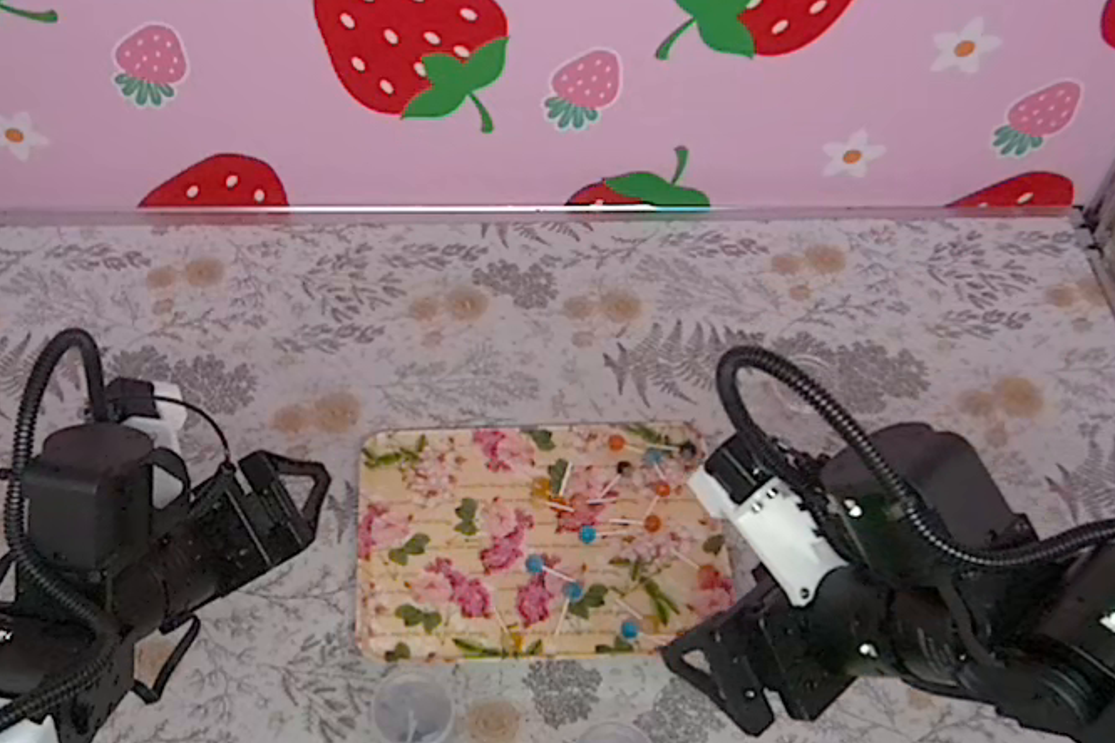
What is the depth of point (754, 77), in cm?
114.7
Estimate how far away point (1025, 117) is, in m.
1.19
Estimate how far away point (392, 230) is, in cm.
123.4
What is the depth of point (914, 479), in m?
0.54
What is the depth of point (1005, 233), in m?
1.24
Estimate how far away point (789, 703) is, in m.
0.64
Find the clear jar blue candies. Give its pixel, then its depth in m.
(419, 742), 0.794 m
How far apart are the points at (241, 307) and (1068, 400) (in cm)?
76.6
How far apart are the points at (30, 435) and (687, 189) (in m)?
0.80
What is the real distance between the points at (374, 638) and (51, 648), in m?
0.39
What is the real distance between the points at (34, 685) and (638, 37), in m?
0.79
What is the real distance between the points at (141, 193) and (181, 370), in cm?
24.2
